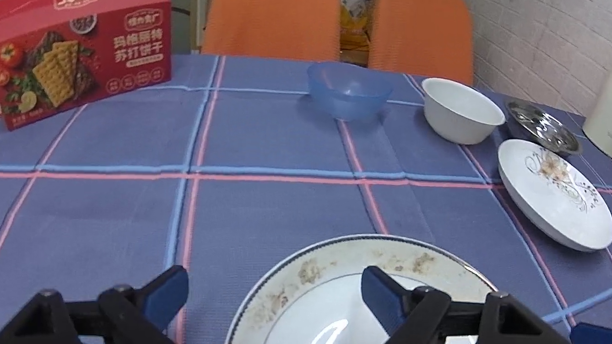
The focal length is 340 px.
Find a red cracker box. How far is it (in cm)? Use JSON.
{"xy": [77, 38], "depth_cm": 28.8}
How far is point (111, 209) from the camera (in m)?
0.23
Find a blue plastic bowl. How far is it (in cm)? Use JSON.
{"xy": [359, 83], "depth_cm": 39.6}
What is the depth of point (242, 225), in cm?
23.8
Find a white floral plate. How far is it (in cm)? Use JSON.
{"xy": [547, 188], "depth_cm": 31.9}
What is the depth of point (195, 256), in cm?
21.1
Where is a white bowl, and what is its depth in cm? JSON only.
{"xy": [468, 106], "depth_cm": 39.5}
